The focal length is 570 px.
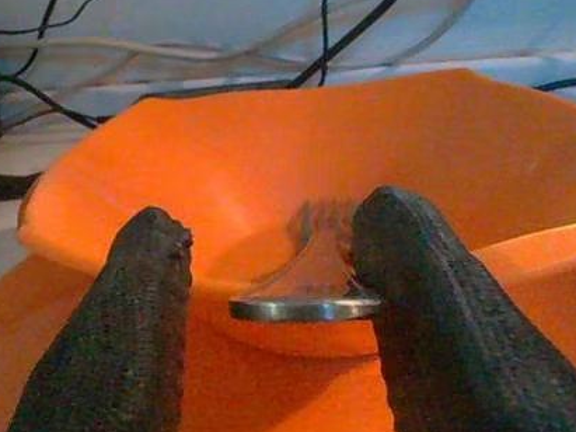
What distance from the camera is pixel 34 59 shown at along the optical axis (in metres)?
0.498

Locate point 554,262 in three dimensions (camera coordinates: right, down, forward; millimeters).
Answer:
(54, 10, 121)

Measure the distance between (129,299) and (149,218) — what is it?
1.06 inches

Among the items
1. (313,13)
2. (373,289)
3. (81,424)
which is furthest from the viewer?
(313,13)

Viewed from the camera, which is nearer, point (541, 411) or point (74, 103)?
point (541, 411)

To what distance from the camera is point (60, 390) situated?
60 millimetres

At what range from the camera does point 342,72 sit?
1.580ft

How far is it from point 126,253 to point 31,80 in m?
0.492

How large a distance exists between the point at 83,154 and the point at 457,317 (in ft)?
0.601

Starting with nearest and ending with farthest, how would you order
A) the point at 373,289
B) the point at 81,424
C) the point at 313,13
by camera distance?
the point at 81,424, the point at 373,289, the point at 313,13

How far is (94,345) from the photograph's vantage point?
0.065m

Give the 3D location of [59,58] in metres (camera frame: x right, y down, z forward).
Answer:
(-0.210, -0.144, 0.496)

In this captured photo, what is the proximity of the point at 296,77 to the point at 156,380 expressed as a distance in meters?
0.393

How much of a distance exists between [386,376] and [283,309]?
0.019m

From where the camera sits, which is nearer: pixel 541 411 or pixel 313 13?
pixel 541 411

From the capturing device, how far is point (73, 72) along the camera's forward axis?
1.640 feet

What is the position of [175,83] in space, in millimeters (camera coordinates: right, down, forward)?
(-101, -117, 494)

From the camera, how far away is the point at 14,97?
50.4 cm

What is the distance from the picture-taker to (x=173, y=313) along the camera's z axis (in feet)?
0.251

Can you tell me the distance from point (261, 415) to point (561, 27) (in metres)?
0.416

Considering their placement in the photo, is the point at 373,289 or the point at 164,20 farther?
the point at 164,20

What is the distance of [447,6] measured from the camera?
45.3 cm

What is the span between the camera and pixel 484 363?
6.4 cm
